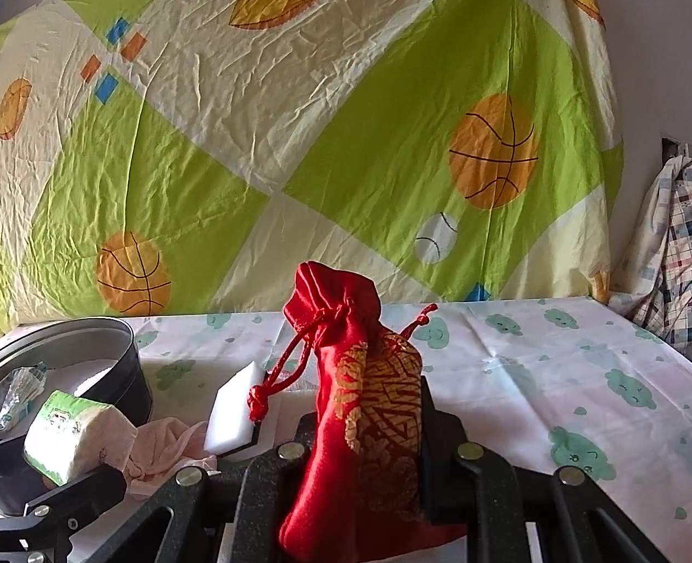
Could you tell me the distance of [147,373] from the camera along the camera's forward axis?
0.335 metres

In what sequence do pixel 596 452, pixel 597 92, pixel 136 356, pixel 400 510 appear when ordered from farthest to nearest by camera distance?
pixel 597 92, pixel 136 356, pixel 596 452, pixel 400 510

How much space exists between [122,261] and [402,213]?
42.3 cm

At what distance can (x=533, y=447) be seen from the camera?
195 mm

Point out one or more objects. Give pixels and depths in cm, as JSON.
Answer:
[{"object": "cloud cloth", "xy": [593, 388], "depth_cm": 24.3}, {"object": "pink rag", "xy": [164, 443], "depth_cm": 20.6}, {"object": "red pouch", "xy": [356, 415], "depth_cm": 8.3}]

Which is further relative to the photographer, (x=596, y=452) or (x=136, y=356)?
(x=136, y=356)

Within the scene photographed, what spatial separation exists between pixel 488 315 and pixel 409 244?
14.4 cm

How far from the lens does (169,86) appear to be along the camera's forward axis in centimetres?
35.8

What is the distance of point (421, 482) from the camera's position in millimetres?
73

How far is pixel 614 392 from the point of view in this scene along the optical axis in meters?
0.229

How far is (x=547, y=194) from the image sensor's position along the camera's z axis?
41.2 cm

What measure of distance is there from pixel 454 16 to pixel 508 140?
0.194 meters

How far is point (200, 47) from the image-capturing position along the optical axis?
1.124 feet

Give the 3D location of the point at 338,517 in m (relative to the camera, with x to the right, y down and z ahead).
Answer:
(-0.003, 0.051, 0.061)

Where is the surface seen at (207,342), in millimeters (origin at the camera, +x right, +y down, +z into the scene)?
(-182, 77, 411)

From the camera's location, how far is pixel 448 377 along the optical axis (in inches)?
11.86

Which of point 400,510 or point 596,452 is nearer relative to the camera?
point 400,510

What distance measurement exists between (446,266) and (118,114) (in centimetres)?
53.2
